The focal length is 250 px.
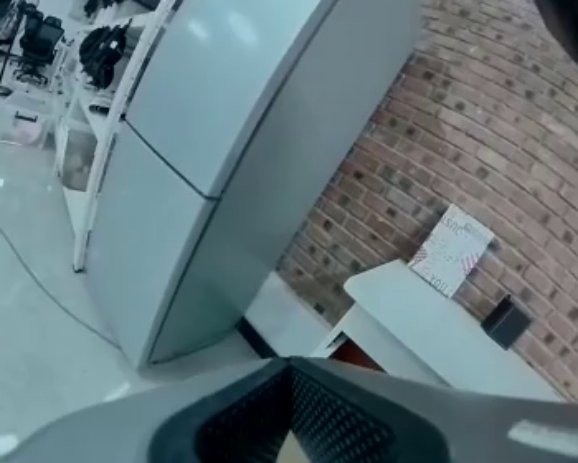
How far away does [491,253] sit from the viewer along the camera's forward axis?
71.1cm

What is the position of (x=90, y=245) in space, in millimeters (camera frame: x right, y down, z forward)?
(-802, 53, 841)

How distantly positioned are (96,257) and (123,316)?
0.911ft

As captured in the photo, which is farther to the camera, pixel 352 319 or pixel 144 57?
pixel 144 57

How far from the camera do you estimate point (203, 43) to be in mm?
516

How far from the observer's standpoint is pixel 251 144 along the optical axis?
0.51 metres

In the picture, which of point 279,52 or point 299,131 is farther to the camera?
point 299,131

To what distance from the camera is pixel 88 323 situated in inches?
29.42

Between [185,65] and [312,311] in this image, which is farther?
[312,311]

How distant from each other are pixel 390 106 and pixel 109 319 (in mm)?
1343

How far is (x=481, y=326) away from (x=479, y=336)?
0.496 ft

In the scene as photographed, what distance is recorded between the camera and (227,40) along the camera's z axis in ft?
1.57

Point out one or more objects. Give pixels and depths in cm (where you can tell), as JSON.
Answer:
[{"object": "white card", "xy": [451, 255], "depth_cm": 72.0}, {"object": "brick wall", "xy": [540, 184]}, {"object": "white fridge", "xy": [240, 100], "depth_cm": 45.7}, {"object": "white table", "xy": [448, 336]}]

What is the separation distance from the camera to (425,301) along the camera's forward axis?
21.62 inches

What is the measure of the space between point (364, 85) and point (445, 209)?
1.628 feet

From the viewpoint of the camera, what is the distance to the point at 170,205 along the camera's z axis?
551 millimetres

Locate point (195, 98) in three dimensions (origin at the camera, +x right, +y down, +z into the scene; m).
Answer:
(-0.214, -0.310, 0.518)

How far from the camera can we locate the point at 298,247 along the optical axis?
108.8 centimetres
